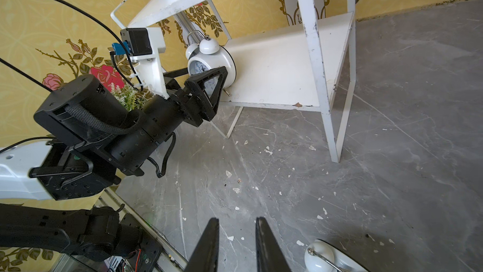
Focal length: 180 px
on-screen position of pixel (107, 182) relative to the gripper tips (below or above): above
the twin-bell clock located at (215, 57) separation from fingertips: 27 cm
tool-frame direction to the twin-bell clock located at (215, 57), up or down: up
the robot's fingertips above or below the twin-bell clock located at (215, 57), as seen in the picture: below
